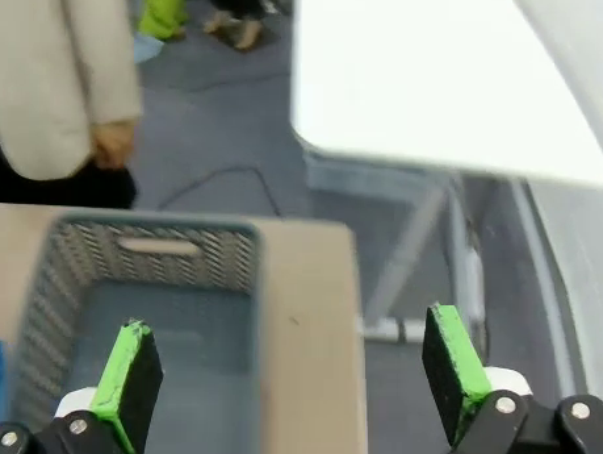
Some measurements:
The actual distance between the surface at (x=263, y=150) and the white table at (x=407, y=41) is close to 1.06 m.
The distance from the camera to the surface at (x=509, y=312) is 1.60 m.
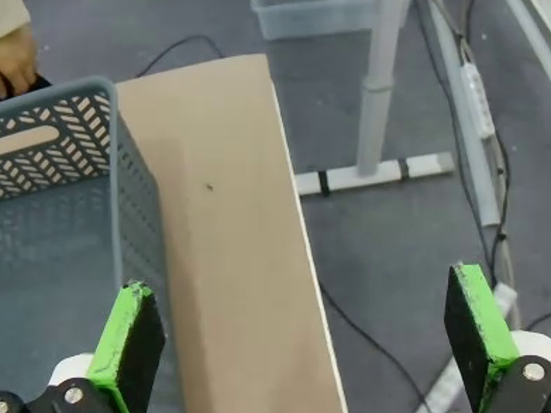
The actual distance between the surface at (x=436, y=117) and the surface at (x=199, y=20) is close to 0.87 m.
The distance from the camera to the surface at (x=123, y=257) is 0.30 m.
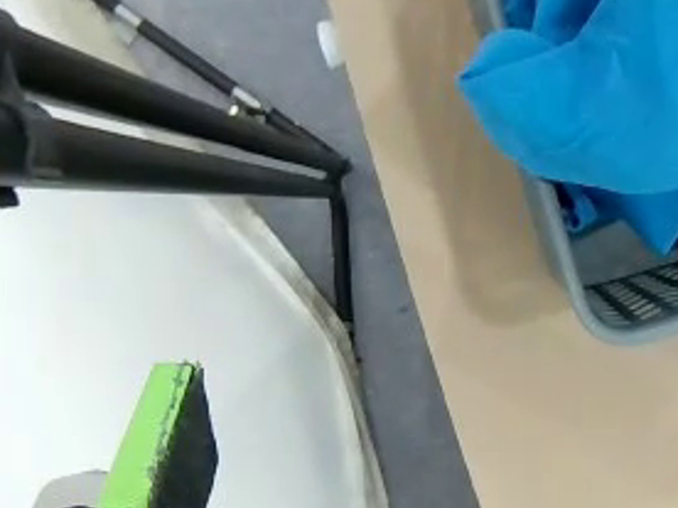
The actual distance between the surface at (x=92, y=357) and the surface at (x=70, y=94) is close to 0.44 m.
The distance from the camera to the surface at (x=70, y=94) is 0.34 m.
